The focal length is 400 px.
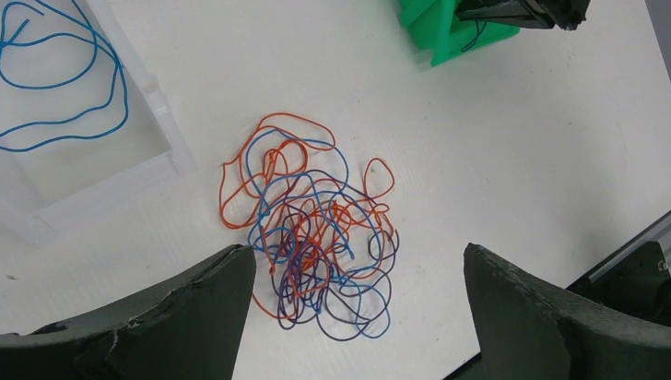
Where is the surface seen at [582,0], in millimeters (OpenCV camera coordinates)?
(195, -150, 306)

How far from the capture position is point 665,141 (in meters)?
0.538

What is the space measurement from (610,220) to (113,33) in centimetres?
56.9

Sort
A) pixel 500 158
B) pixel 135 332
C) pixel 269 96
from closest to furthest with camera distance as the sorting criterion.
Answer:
1. pixel 135 332
2. pixel 269 96
3. pixel 500 158

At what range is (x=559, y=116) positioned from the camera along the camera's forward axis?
0.478 meters

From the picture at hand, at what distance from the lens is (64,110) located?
0.318 m

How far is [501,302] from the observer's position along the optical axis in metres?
0.106

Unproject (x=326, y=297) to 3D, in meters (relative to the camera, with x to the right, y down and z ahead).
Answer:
(-0.008, 0.101, 0.373)

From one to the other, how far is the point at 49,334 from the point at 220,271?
0.168ft

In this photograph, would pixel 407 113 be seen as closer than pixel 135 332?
No

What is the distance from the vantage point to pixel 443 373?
408 millimetres

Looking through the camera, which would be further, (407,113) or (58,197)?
(407,113)

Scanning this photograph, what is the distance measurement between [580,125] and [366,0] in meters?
0.311

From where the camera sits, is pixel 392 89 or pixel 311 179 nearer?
pixel 311 179

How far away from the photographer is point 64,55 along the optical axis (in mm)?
321

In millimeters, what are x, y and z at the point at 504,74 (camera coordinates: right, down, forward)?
(196, -134, 454)

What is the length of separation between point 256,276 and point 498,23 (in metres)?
0.342

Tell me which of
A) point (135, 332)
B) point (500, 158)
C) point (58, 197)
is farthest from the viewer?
point (500, 158)

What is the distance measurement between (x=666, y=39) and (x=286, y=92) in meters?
0.604

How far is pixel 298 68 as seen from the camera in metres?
0.378

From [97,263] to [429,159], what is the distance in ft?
1.024

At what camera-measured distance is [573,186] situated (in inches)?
18.86

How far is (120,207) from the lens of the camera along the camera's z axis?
0.325 meters
